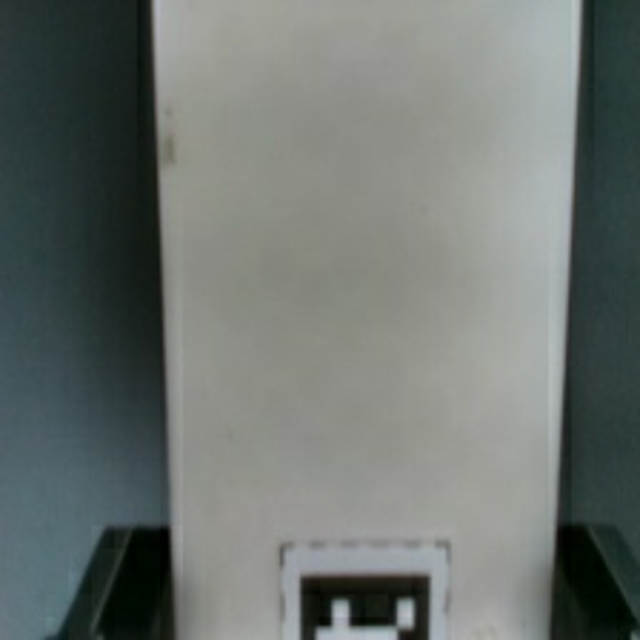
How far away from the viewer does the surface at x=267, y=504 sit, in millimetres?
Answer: 71 mm.
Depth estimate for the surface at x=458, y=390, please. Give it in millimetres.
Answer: Estimated at 69 mm.
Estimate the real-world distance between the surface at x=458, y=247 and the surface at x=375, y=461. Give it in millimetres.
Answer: I get 22 mm.
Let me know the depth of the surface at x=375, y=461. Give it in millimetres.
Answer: Maybe 71 mm.
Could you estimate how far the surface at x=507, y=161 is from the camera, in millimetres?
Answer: I'd say 67 mm.
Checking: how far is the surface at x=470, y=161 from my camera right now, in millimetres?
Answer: It's 67 mm away.
